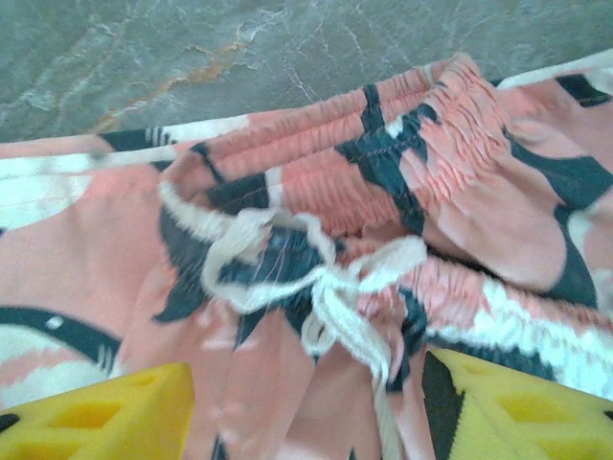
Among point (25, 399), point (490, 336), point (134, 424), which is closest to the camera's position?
point (134, 424)

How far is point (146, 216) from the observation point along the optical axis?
13.3 cm

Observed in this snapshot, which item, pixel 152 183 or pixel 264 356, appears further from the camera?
pixel 152 183

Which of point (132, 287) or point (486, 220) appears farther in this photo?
point (132, 287)

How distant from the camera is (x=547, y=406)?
0.07m

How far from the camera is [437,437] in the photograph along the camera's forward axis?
3.36 inches

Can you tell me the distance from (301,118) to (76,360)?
112 mm

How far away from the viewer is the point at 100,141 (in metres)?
0.14

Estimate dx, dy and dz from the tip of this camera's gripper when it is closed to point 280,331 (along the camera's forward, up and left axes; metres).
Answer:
(0.022, 0.004, 0.008)

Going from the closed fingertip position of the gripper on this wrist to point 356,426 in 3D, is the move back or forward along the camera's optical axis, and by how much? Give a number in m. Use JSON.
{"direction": "forward", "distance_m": 0.021}

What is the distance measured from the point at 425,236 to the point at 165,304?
3.25 inches

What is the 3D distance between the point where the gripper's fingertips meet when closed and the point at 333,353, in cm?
2.4

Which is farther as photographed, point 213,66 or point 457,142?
point 213,66

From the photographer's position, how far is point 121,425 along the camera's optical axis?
62 mm

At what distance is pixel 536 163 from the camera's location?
0.11m

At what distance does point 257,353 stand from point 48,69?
13.0 cm

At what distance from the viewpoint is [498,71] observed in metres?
0.13

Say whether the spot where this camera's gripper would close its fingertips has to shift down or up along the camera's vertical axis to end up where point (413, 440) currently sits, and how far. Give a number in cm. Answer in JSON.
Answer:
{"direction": "down", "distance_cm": 2.7}

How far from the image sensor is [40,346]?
0.13m

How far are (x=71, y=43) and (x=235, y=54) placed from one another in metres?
0.06

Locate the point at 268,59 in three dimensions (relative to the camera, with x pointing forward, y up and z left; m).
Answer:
(0.134, 0.061, 0.012)

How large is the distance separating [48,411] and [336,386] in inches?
3.00

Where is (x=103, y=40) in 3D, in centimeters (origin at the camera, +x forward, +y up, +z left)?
(13.8, 7.0, 7.3)

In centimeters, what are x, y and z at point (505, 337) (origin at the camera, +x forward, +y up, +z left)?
(10.1, -2.9, -5.5)

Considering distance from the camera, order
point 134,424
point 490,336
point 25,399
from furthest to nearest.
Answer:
point 25,399 > point 490,336 > point 134,424

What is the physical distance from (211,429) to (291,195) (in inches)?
2.94

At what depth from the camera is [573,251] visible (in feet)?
0.34
